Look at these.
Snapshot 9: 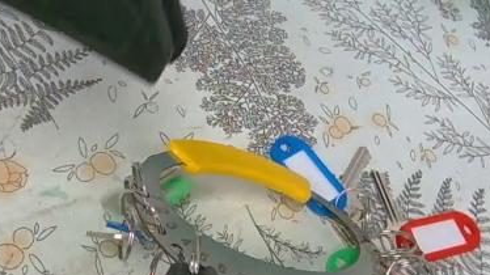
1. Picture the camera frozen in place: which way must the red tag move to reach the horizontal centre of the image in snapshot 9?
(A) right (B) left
(B)
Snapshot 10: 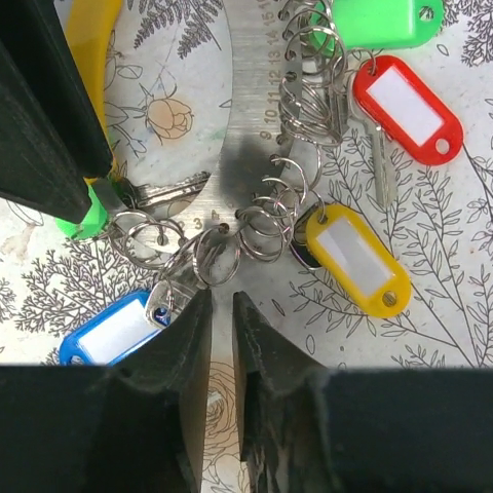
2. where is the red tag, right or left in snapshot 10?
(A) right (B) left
(A)
